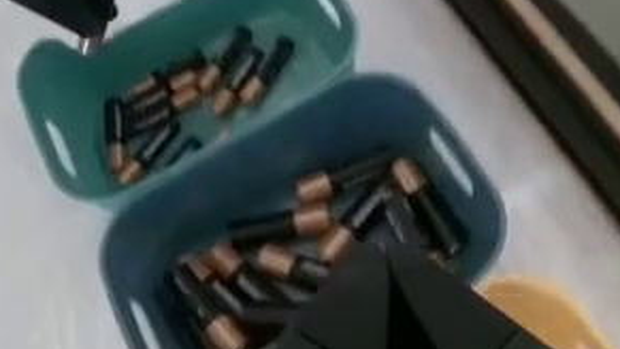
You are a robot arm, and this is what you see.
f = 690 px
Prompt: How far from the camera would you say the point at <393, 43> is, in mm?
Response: 378

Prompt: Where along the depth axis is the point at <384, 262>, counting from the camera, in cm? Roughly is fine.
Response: 9

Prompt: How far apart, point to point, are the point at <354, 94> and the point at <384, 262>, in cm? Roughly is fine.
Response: 22

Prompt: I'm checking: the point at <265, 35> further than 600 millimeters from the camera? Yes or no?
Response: No

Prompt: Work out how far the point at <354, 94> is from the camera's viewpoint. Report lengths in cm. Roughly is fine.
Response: 31

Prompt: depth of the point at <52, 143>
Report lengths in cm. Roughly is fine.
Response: 32

